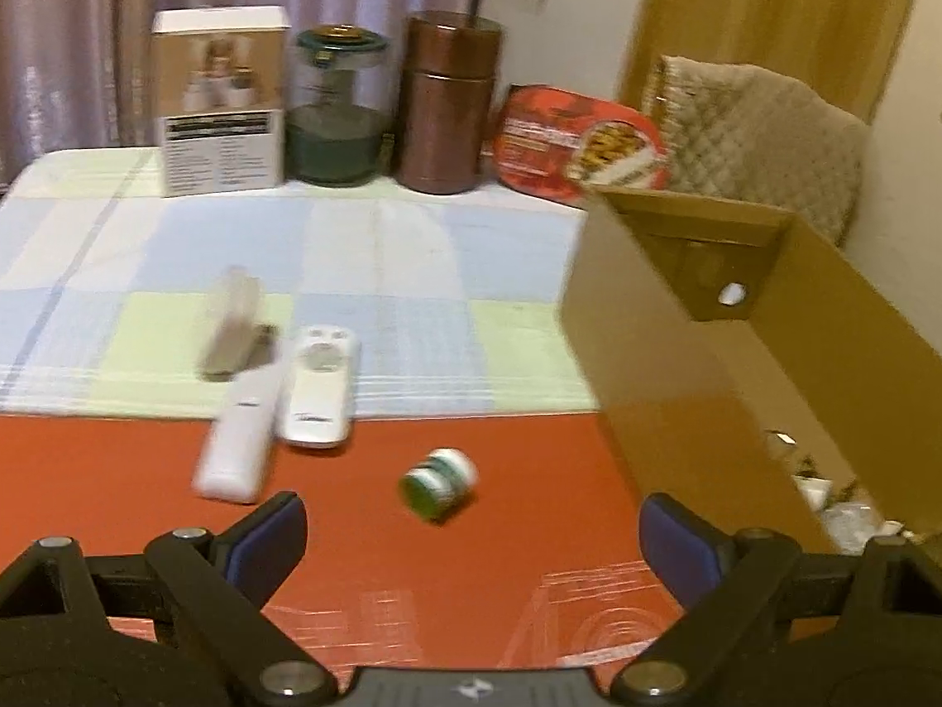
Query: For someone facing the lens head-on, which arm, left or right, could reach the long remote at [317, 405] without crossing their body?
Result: right
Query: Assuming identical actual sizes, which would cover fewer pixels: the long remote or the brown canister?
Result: the brown canister
